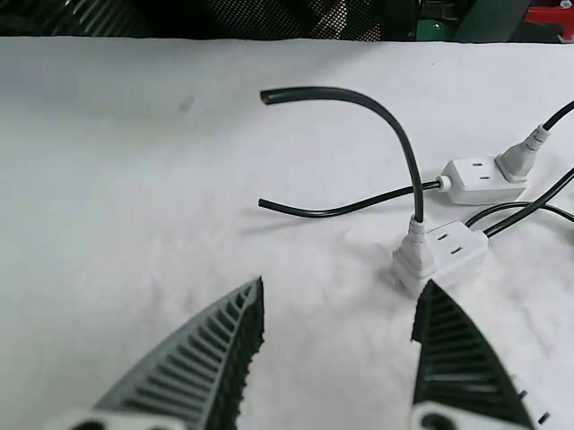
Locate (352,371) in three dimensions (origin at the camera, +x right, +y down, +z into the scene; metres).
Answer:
(0.034, 0.082, 0.214)

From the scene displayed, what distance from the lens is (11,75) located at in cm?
40.9

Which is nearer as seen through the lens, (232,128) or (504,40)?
(232,128)

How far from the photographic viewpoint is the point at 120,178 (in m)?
0.312

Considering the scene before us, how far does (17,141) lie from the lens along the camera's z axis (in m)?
0.345

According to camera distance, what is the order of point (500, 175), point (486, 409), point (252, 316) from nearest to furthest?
point (486, 409), point (252, 316), point (500, 175)

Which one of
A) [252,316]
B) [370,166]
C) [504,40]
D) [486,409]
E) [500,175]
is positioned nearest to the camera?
[486,409]

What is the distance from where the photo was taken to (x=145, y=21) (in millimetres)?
489

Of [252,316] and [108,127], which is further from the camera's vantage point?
[108,127]

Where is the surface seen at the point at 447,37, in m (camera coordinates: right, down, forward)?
(0.238, -0.267, 0.607)

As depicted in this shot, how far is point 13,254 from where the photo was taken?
10.67 inches

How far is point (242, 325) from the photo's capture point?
10.5 centimetres

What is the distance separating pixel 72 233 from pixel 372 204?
20.9 centimetres

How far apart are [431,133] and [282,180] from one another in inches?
5.09

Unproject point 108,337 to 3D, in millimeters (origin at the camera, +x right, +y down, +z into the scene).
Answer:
(-103, 69, 232)

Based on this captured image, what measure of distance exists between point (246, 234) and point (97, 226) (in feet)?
0.345

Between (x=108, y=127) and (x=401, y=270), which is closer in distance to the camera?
(x=401, y=270)

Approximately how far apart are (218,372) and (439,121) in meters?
0.307

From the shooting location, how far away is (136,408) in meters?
0.078

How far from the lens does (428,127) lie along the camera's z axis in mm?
334

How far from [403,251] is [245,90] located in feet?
0.750

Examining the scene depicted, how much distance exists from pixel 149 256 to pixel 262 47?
26.6cm

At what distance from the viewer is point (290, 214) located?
27.9 cm
